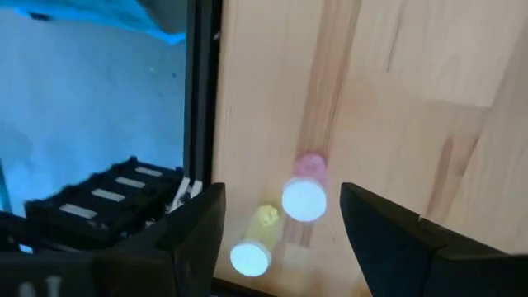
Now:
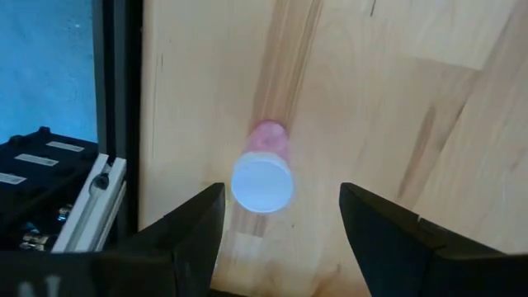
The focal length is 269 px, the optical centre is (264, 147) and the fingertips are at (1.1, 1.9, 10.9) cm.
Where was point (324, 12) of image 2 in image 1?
[351, 69]
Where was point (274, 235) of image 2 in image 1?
[318, 247]
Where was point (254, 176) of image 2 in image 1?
[298, 195]
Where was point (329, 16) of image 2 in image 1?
[354, 72]
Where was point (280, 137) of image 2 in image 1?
[320, 165]
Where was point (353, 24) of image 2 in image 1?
[374, 78]
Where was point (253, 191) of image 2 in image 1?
[298, 205]
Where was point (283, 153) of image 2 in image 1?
[321, 177]
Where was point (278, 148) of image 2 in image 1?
[317, 173]
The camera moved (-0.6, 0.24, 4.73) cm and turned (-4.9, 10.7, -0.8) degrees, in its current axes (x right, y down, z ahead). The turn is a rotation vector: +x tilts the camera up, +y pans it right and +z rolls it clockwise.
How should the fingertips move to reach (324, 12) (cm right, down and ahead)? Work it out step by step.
Same point in image 1: (351, 69)
Lens distortion: small
With the camera's turn undone = (351, 69) rotated by (4.9, -10.7, 0.8) degrees = (301, 48)
Parallax in y = 48 - 12 = 36 px
Pixels from centre = 48 - 147 = -99 px
Depth = (focal length * move down - pixels from centre * move ahead) / parallax = (269 * 0.24 - (-99) * 4.73) / 36 = (64.56 - (-468.27)) / 36 = 532.83 / 36 = 14.8 cm
Right of the camera = (x - centre x) * depth / focal length = (324 - 264) * 14.8 / 269 = 3.3 cm
Down from the camera = (y - centre y) * depth / focal length = (12 - 147) * 14.8 / 269 = -7.4 cm
From the fingertips = (right, down, depth) - fingertips = (3.3, -7.4, 14.8) - (1.1, 1.9, 10.9) = (2.2, -9.3, 3.9) cm
Between the fingers? no
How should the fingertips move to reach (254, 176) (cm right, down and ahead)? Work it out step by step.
Same point in image 1: (298, 195)
Lens distortion: small
With the camera's turn undone = (298, 195) rotated by (4.9, -10.7, 0.8) degrees = (247, 171)
Parallax in x = 247 - 254 = -7 px, too small to triangulate
Depth by eye ~ 10.5 cm
Right of the camera = (x - centre x) * depth / focal length = (254 - 264) * 10.5 / 269 = -0.4 cm
Down from the camera = (y - centre y) * depth / focal length = (176 - 147) * 10.5 / 269 = 1.1 cm
From the fingertips = (right, down, depth) - fingertips = (-0.4, 1.1, 10.5) - (1.1, 1.9, 10.9) = (-1.5, -0.8, -0.4) cm
Between the fingers? yes
